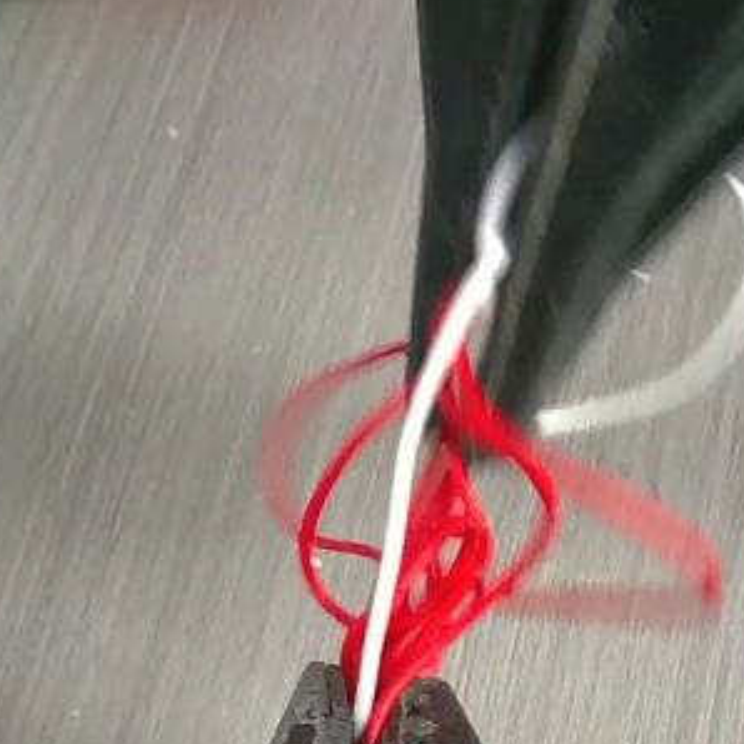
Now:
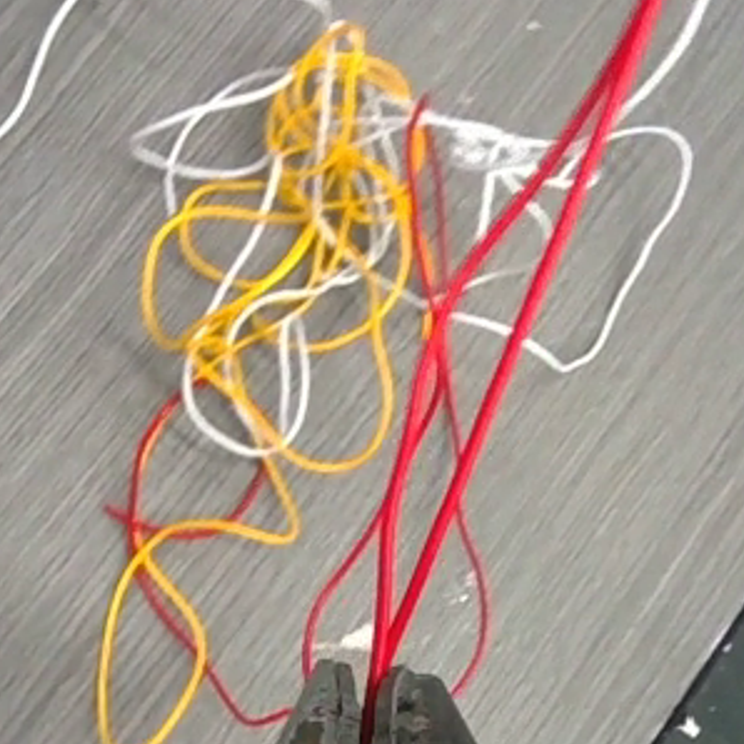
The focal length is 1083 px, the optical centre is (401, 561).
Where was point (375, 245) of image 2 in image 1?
out of view
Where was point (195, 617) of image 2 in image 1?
out of view
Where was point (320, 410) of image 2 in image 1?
out of view
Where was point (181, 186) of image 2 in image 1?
out of view
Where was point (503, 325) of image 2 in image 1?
out of view
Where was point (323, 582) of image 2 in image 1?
out of view
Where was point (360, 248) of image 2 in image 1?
out of view
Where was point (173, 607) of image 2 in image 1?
out of view
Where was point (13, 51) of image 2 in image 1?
out of view
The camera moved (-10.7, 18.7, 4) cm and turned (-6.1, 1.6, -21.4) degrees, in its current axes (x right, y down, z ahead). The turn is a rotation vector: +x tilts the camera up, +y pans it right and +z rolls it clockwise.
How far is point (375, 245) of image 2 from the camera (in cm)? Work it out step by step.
In image 1: out of view, so can't triangulate
Estimated depth ~ 32.0 cm
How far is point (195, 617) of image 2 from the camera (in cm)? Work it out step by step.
In image 1: out of view, so can't triangulate
Estimated depth ~ 30.5 cm
